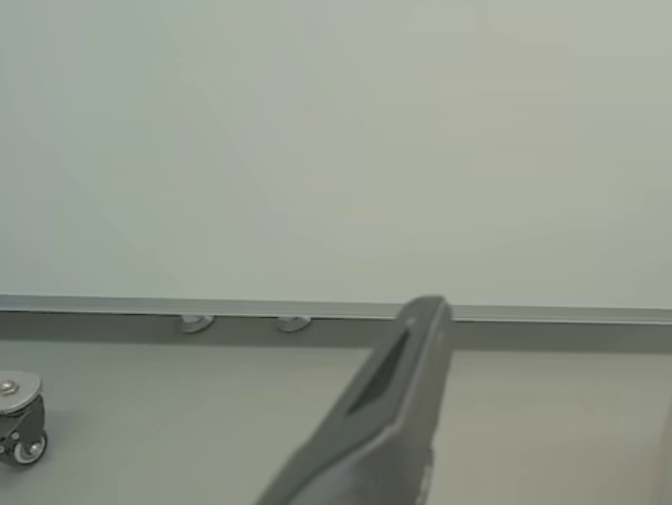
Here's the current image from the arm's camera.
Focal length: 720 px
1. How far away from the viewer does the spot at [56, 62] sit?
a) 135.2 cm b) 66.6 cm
b
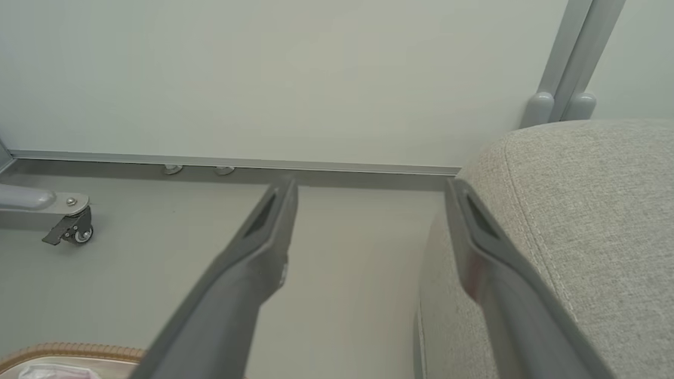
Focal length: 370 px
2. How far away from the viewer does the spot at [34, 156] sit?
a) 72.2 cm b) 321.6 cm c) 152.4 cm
a
